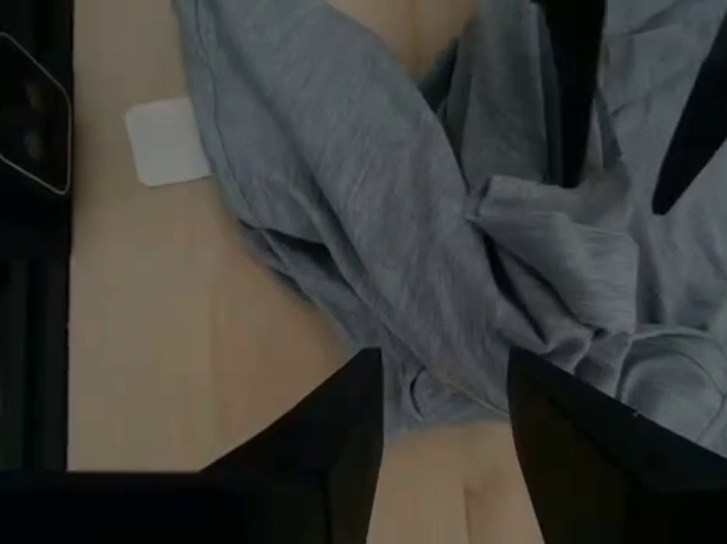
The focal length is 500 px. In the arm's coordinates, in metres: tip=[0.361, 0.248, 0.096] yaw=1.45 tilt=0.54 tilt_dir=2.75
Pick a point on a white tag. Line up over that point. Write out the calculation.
White tag: at (169, 153)
Where the gripper would land: (398, 363)
Error right in the image ≈ -0.091 m
Error up in the image ≈ 0.084 m
Image right, in the arm's axes = (cos(yaw), sin(yaw)) = (cos(1.45), sin(1.45)) = (0.121, 0.993)
Image up, in the arm's axes = (-sin(yaw), cos(yaw)) = (-0.993, 0.121)
Move = error right × image right + error up × image up = -0.091 × (0.121, 0.993) + 0.084 × (-0.993, 0.121) = (-0.094, -0.080) m
New position = tip + move = (0.361, 0.248) + (-0.094, -0.080) = (0.267, 0.168) m
Distance to move = √((-0.094)² + (-0.080)²) = 0.123 m
Lined up already (within 0.02 m)? 0.123 ≥ 0.02, so no
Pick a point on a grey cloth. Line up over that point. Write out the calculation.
Grey cloth: at (704, 308)
Where the gripper would land: (398, 363)
Error right in the image ≈ 0.156 m
Error up in the image ≈ 0.027 m
Image right, in the arm's axes = (cos(yaw), sin(yaw)) = (cos(1.45), sin(1.45)) = (0.121, 0.993)
Image up, in the arm's axes = (-sin(yaw), cos(yaw)) = (-0.993, 0.121)
Move = error right × image right + error up × image up = 0.156 × (0.121, 0.993) + 0.027 × (-0.993, 0.121) = (-0.008, 0.158) m
New position = tip + move = (0.361, 0.248) + (-0.008, 0.158) = (0.353, 0.406) m
Distance to move = √((-0.008)² + 0.158²) = 0.158 m
Lined up already (within 0.02 m)? 0.158 ≥ 0.02, so no
